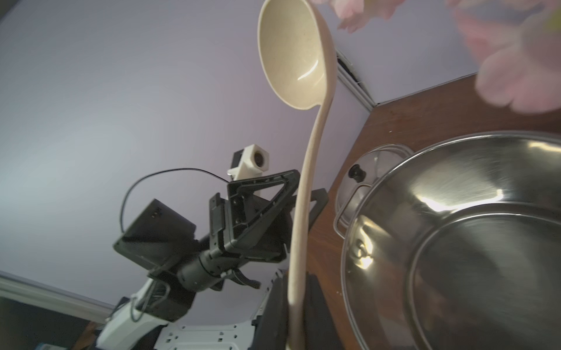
Query: How far is the handle at (303, 230) away from the spot at (188, 124)?
Result: About 643 mm.
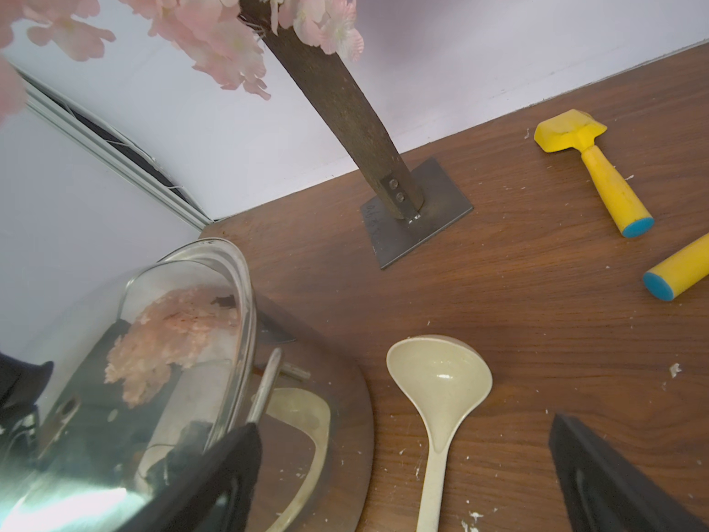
Query: How far is the spoon at (441, 383) away from the spot at (590, 80)?
Result: About 425 mm.
